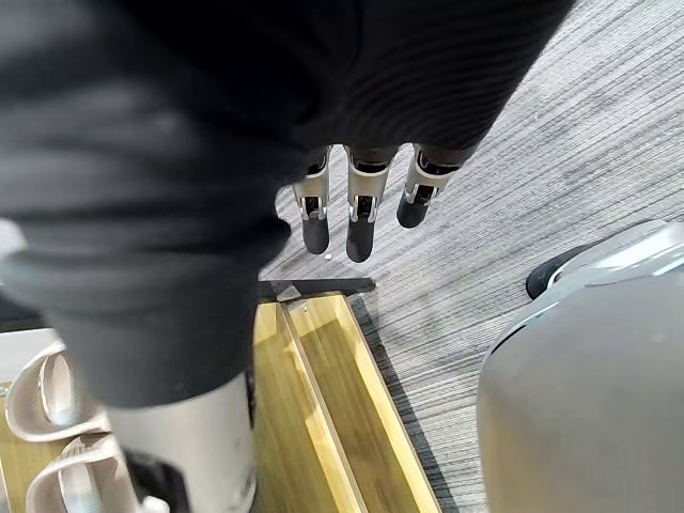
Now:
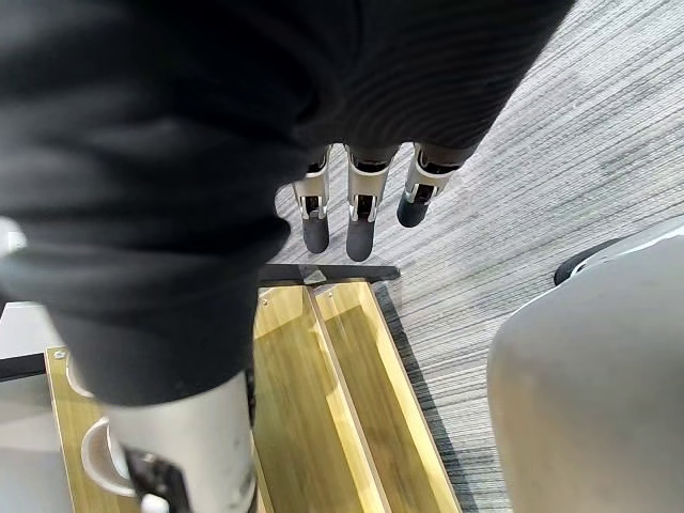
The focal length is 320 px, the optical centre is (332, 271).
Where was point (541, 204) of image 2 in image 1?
[509, 213]
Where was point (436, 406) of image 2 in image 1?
[417, 419]
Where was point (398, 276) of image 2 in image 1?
[373, 287]
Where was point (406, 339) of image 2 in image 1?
[385, 351]
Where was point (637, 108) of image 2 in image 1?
[595, 119]
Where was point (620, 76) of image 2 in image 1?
[578, 89]
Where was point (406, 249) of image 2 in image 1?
[381, 260]
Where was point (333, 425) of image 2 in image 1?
[314, 450]
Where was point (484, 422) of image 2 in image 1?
[466, 433]
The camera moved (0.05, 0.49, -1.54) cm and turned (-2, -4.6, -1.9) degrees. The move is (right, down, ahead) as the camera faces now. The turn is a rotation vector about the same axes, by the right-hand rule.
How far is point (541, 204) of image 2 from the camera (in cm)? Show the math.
Match in image 1: (509, 213)
Lens distortion: small
Without the rotation = (509, 213) rotated by (2, 4.6, 1.9) degrees = (548, 205)
Parallax in x = 548 - 541 = 7 px, too small to triangulate
Depth ≈ 49.9 cm
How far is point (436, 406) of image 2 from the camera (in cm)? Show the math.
Match in image 1: (417, 419)
Lens distortion: small
Without the rotation = (417, 419) rotated by (2, 4.6, 1.9) degrees = (439, 412)
Parallax in y = 412 - 406 = 6 px, too small to triangulate
Depth ≈ 61.3 cm
